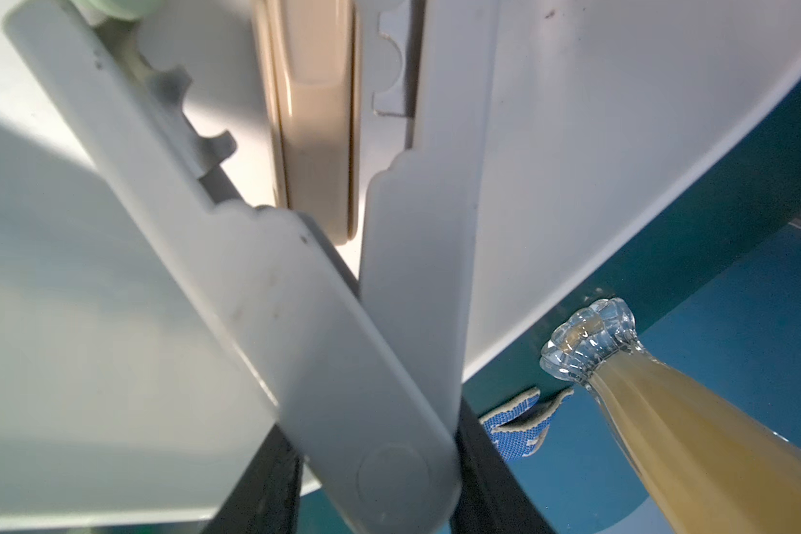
Work out how far left or right the blue-dotted glove is from the claw. Round it. 0.17 m to the right
With 0.1 m more along my pointing direction, would I still be short of the blue-dotted glove? (Y/N) Y
